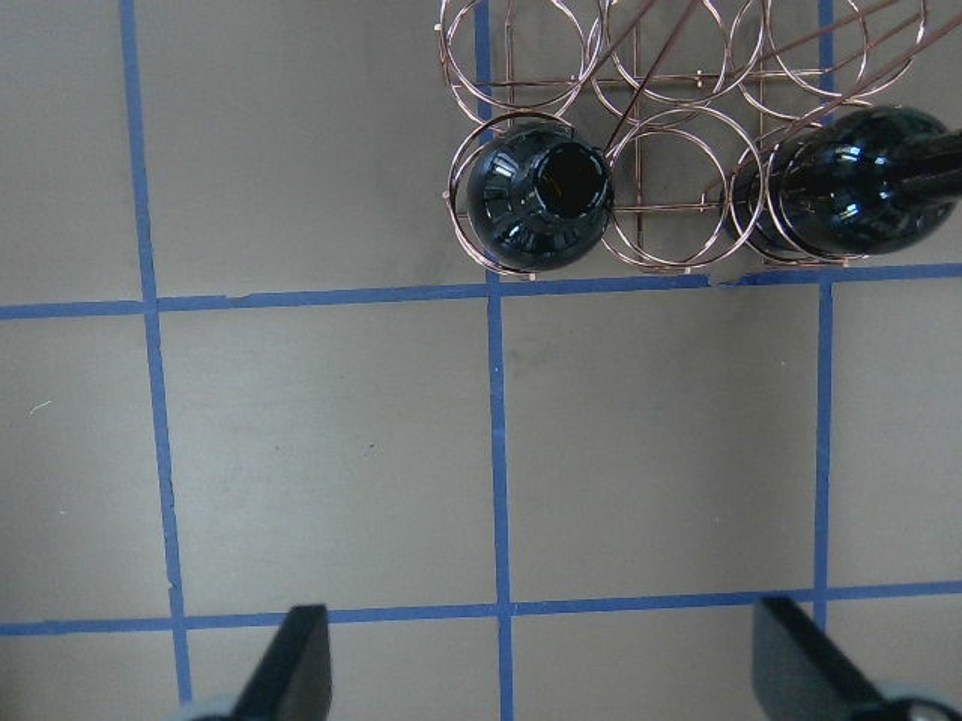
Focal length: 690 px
How deep is the bottle at (866, 184) relative to the fingertips, in the gripper's pointing direction?
0.168 m.
From the wrist camera, does the bottle at (866, 184) show up left or right of the gripper?
Right.
